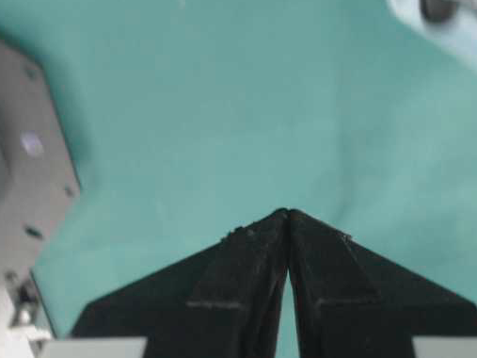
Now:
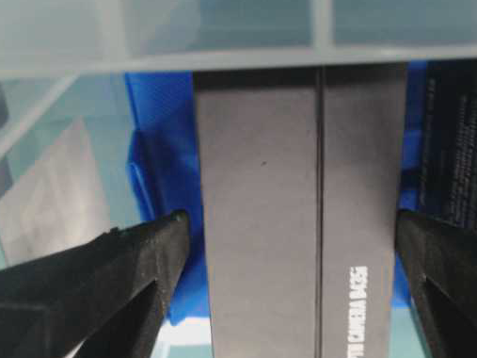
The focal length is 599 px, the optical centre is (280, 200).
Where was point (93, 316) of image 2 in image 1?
on the gripper
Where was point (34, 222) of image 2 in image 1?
out of view
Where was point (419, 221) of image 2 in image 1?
on the gripper
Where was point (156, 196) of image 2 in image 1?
out of view
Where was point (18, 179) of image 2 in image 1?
out of view
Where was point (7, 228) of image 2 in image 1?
out of view
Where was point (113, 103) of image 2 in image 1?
out of view
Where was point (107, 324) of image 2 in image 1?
on the gripper
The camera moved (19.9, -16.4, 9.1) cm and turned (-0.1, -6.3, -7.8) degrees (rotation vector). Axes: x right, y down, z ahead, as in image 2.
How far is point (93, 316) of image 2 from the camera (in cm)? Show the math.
In image 1: it moves with the camera, so can't triangulate
Depth ≈ 10.4 cm
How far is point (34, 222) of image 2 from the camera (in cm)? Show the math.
In image 1: out of view, so can't triangulate
Depth ≈ 14.0 cm
